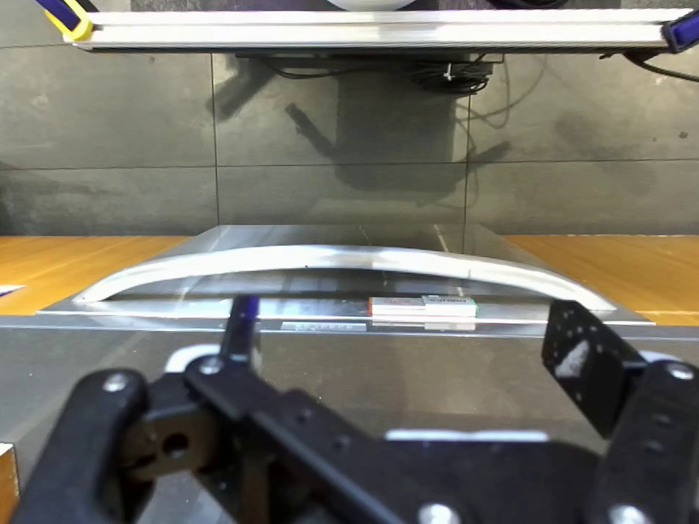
Question: farther from camera: pixel (284,375) than pixel (691,165)?
Answer: Nope.

Question: I'm wondering how far pixel (444,41) is from pixel (97,125). Tell me briefly.
Answer: From pixel (97,125) to pixel (444,41) it is 42 inches.

Question: Can you tell if pixel (154,404) is more than 2 inches away from the camera?
Answer: Yep.

Question: What's the camera's distance to pixel (681,156)? Tell me briefly.
Answer: Pixel (681,156) has a depth from the camera of 49 inches.

